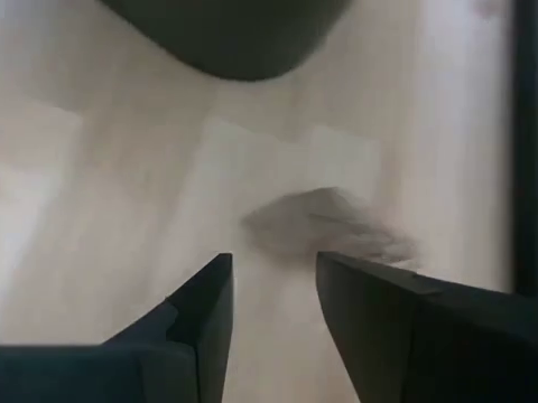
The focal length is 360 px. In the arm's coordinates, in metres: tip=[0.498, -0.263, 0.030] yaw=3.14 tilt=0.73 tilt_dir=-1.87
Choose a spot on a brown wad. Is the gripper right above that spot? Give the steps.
Brown wad: pixel (328, 222)
Where the gripper would land: (251, 276)
Gap right in the picture ≈ 0.029 m
Gap up in the picture ≈ 0.020 m
Picture right, in the arm's axes = (cos(yaw), sin(yaw)) = (cos(3.14), sin(3.14)) = (-1.000, 0.002)
Picture up, in the arm's axes = (-sin(yaw), cos(yaw)) = (-0.002, -1.000)
Move = gap right * picture right + gap up * picture up = 0.029 * (-1.000, 0.002) + 0.020 * (-0.002, -1.000) = (-0.029, -0.020) m
Goal = tip + move = (0.498, -0.263) + (-0.029, -0.020) = (0.469, -0.283) m
Length of the move = sqrt((-0.029)^2 + (-0.020)^2) = 0.035 m
Lined up (within 0.02 m)? 0.035 >= 0.02, so no
